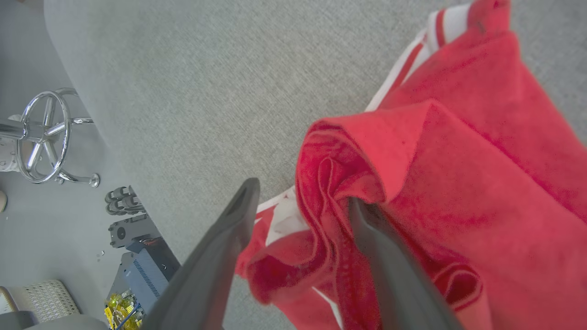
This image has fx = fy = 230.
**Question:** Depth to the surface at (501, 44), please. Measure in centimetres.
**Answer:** 9.6 cm

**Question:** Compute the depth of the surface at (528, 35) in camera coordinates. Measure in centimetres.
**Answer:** 9.4 cm

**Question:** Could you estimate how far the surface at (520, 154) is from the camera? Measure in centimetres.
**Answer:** 9.8 cm

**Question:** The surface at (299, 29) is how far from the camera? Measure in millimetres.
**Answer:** 135 mm

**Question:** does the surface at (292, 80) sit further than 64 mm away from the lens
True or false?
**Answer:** true

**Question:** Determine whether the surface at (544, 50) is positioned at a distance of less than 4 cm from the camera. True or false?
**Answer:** false

